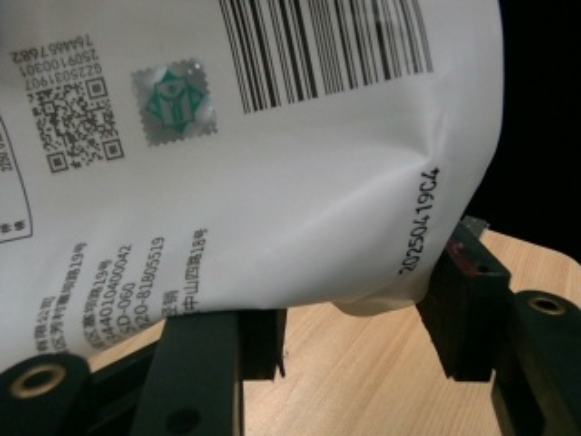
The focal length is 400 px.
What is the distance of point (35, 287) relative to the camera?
6.9cm

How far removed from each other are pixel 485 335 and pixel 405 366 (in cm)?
17.2

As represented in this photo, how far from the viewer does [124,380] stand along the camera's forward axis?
2.59 inches

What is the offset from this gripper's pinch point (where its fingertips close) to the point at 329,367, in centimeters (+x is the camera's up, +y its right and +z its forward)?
(-7.9, 0.7, 11.4)

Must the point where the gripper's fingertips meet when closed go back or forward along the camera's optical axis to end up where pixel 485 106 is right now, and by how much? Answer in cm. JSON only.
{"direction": "back", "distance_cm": 5.1}

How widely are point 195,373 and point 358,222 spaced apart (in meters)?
0.03

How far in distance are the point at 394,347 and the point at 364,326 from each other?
24 millimetres

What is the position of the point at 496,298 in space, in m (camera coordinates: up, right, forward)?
(-0.014, 0.037, 0.068)

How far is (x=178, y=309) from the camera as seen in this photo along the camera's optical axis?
64 mm

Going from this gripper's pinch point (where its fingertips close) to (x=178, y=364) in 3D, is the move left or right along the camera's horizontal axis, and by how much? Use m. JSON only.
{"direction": "left", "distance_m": 0.031}

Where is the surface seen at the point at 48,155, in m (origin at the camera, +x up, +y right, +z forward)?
(0.011, -0.041, 0.069)

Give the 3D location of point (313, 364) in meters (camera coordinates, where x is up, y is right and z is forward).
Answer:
(-0.086, 0.014, 0.230)

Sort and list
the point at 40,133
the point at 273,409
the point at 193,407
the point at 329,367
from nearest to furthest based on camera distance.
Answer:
the point at 193,407, the point at 40,133, the point at 273,409, the point at 329,367

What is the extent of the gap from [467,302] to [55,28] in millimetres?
82

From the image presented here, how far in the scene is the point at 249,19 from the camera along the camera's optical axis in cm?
6.5

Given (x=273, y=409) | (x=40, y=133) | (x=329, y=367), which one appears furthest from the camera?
(x=329, y=367)

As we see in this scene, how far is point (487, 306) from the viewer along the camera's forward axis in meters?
0.07

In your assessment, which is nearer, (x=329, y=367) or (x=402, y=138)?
(x=402, y=138)

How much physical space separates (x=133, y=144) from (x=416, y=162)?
0.05 m

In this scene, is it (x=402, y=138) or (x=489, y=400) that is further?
(x=489, y=400)

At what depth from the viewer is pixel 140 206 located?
2.74 inches

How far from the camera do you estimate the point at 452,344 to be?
7.4cm

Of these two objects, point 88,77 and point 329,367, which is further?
point 329,367

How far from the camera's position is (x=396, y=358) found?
0.760ft

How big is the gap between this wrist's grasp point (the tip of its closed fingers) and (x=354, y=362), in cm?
14.2

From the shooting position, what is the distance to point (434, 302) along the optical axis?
0.08 metres

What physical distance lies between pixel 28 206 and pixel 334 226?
5.3 cm
